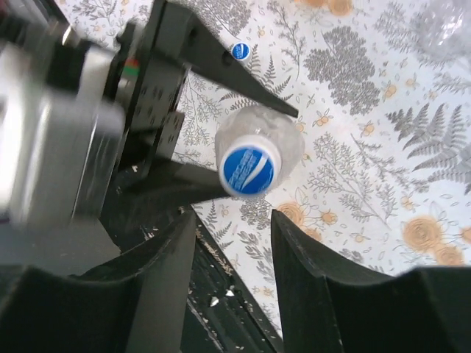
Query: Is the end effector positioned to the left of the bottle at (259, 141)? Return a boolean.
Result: True
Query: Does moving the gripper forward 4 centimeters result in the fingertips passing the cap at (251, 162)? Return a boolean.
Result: True
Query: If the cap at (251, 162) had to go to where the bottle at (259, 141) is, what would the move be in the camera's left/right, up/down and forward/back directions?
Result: Right by 0.4 centimeters, up by 1.0 centimeters and back by 0.1 centimeters.
